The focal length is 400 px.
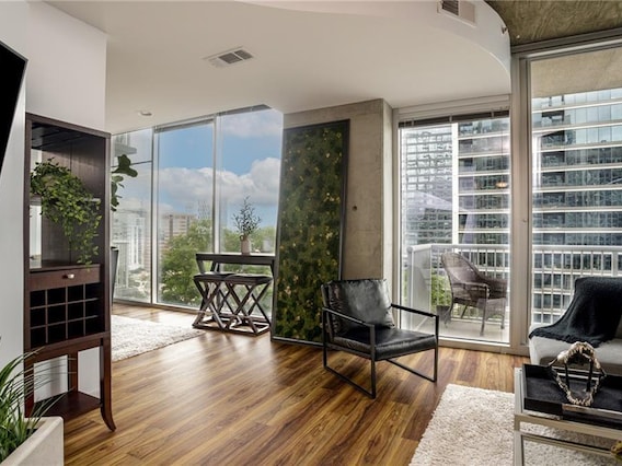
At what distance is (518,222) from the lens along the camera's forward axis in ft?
12.5

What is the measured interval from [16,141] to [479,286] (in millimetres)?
3908

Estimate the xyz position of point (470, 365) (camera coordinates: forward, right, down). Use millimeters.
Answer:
(3551, 1427, 1192)

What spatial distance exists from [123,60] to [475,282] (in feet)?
12.5

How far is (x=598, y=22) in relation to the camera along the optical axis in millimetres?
3367

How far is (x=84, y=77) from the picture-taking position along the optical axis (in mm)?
2637

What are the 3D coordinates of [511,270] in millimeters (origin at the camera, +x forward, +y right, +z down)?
(3870, 1963, 369)

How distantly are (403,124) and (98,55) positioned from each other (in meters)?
2.94

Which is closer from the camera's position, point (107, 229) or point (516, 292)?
point (107, 229)

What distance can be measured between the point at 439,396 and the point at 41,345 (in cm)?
256

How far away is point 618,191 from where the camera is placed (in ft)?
11.5

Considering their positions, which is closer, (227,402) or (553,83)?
(227,402)

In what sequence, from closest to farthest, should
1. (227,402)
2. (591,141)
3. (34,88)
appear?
(34,88) < (227,402) < (591,141)

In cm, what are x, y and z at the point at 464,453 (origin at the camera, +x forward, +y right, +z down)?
(212, 82, 118)

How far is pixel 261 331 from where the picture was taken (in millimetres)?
4722

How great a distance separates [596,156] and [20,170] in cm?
435

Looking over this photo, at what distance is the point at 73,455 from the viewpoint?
6.96 ft

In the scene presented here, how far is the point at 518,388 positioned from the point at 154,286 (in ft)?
17.7

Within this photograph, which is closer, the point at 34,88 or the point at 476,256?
the point at 34,88

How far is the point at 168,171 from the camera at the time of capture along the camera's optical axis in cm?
605

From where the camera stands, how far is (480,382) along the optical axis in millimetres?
3158

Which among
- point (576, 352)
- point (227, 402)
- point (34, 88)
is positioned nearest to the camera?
point (576, 352)

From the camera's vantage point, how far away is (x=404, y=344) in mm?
3041
